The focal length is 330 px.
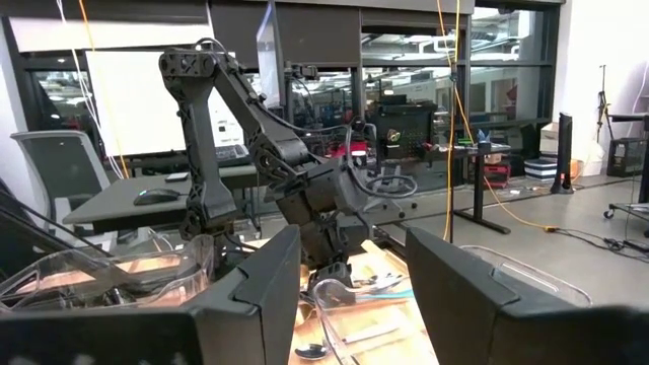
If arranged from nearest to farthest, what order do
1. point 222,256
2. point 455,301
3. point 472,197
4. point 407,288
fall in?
point 455,301 → point 407,288 → point 222,256 → point 472,197

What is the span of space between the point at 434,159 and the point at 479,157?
2.668ft

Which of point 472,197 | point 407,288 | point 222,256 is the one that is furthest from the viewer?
point 472,197

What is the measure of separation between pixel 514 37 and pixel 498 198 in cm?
231.6

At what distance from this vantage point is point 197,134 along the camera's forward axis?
56.3 centimetres

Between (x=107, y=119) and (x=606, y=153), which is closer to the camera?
(x=107, y=119)

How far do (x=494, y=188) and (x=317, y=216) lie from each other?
411.0 cm

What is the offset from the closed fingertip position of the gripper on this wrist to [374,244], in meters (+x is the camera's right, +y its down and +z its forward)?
(0.087, 0.123, 0.621)

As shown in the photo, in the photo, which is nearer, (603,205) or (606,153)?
(603,205)

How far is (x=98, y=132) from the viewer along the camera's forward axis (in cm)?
273.0

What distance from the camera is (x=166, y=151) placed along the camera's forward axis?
2868 millimetres

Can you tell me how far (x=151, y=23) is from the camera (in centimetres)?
283.2

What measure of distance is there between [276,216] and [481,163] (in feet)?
6.87

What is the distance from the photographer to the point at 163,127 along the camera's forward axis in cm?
282.0

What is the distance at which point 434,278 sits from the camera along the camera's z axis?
84mm

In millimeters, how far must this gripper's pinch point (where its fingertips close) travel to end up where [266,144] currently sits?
375

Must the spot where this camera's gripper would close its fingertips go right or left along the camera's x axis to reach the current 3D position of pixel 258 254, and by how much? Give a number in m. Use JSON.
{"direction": "left", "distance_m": 0.028}

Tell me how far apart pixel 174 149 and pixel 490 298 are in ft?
10.38

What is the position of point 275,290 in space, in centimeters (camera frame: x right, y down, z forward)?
(-1.1, 2.2, 6.7)

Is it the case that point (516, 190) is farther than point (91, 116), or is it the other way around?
point (516, 190)

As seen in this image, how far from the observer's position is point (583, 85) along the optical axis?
4.49 m

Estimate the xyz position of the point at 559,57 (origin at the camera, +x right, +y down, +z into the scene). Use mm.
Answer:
(3152, -1713, 4480)

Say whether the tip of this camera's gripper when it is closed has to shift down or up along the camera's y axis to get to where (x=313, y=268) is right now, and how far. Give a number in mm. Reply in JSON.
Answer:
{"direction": "down", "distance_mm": 110}

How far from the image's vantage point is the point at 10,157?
8.005ft

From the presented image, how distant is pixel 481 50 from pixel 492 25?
0.36m

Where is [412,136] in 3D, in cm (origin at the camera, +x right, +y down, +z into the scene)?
(59.9, -33.1, 241.8)

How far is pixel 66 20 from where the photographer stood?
2644 millimetres
